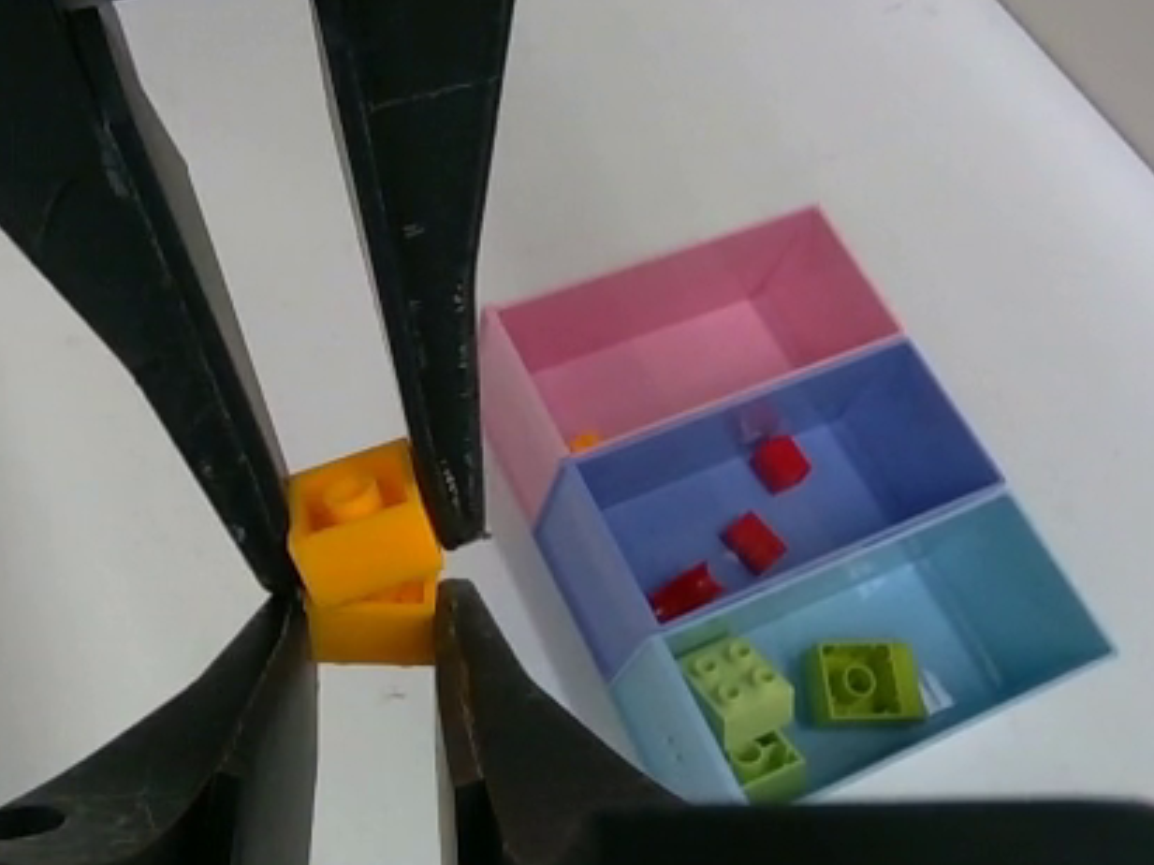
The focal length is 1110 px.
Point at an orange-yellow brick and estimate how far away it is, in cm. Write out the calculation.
Location: (360, 529)
Opposite edges: (289, 549), (423, 506)
Span in the image = √((423 − 289)² + (549 − 506)²) = 141 px
Real span ≈ 1.6 cm
Distance = focal length × real span ÷ span in the image = 1110 × 1.6 ÷ 141 = 12.6 cm
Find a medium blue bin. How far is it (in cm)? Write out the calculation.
Location: (641, 506)
Opposite edges: (560, 582), (944, 396)
Span in the image = √((944 − 560)² + (582 − 396)²) = 427 px
Real span ≈ 17.8 cm
Distance = focal length × real span ÷ span in the image = 1110 × 17.8 ÷ 427 = 46.3 cm
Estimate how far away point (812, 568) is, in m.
0.416
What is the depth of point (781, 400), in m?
0.463
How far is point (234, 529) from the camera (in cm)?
13.3
